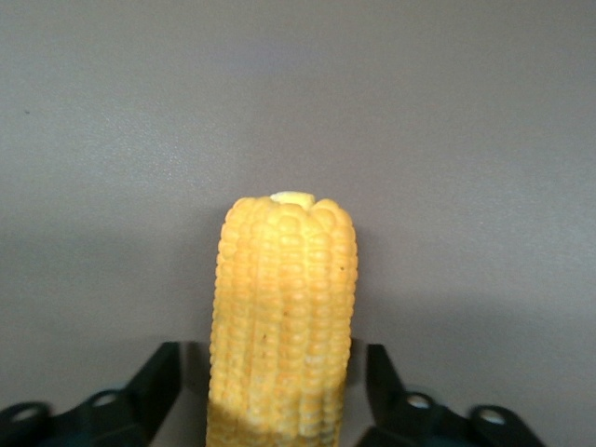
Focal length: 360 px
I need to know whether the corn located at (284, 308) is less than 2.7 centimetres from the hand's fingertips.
no

